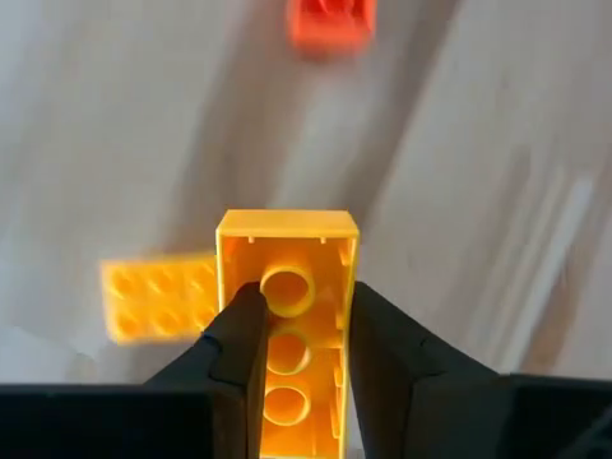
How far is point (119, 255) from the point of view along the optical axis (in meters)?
0.18

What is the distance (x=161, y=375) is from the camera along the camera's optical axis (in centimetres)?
6.1

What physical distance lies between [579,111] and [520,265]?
0.07 meters

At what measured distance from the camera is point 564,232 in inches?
7.81

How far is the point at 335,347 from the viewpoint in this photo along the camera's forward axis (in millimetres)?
99

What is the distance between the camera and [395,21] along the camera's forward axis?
19.1 cm

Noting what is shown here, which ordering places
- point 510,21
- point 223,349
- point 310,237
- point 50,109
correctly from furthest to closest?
point 510,21 > point 50,109 > point 310,237 > point 223,349

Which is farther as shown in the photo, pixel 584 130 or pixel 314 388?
pixel 584 130

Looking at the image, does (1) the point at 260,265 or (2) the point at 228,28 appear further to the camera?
(2) the point at 228,28

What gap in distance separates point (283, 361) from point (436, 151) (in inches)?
5.22

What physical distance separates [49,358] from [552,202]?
0.24 metres

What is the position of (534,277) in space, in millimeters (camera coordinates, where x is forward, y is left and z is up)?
(197, -103, -22)

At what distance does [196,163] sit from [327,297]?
109mm

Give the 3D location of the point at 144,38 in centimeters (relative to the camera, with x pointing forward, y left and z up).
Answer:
(18.0, 7.3, 8.6)

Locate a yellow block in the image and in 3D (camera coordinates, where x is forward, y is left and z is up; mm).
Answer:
(287, 293), at (96, 5, -15)

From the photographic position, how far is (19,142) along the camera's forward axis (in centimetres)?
17.4

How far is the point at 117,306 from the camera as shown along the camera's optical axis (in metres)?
0.16

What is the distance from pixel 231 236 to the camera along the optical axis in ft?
0.31
